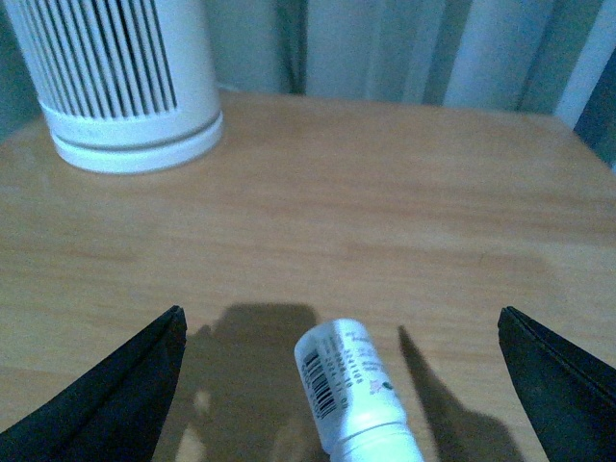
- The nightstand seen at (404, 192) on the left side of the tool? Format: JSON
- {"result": false}
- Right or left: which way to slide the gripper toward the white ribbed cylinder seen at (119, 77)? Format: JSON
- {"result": "left"}
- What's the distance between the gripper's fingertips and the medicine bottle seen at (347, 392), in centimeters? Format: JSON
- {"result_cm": 3.0}
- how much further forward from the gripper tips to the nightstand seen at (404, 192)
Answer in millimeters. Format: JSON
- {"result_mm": 157}
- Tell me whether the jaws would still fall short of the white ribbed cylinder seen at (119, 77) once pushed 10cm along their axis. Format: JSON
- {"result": true}
